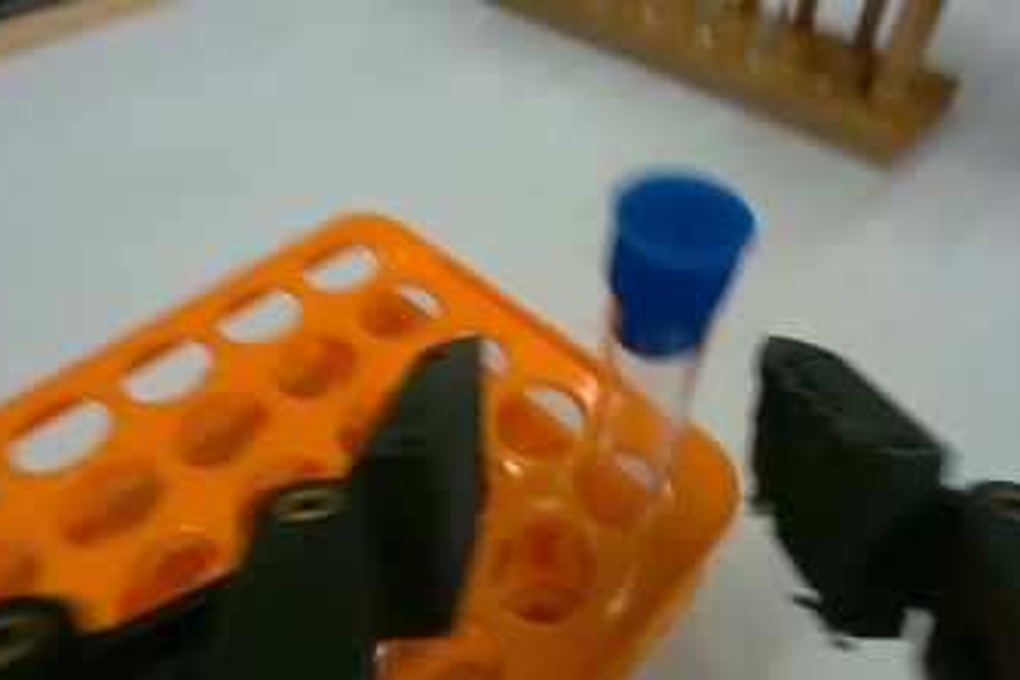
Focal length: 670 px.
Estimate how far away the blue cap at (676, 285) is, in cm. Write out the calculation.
Real span ~ 2.1 cm
Endpoints: (669, 352), (689, 175)
Apparent span = sqrt((689 - 669)**2 + (352 - 175)**2) = 178 px
Distance = focal length * real span / apparent span = 670 * 2.1 / 178 = 7.9 cm
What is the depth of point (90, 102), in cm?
29.8
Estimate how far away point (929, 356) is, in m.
0.21
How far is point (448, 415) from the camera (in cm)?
8.1
